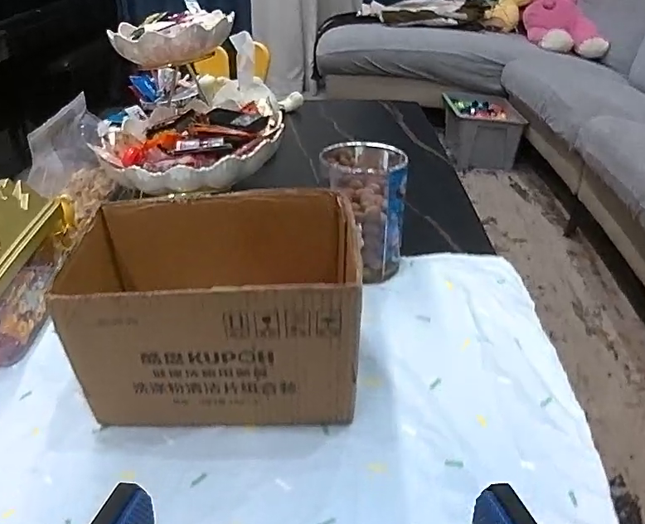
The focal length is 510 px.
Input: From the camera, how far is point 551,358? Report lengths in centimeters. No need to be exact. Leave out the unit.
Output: 49
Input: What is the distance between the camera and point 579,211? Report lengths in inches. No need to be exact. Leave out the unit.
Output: 57
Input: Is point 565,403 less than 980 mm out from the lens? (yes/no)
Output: yes
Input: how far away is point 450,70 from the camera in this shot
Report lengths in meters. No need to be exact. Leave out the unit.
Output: 1.93
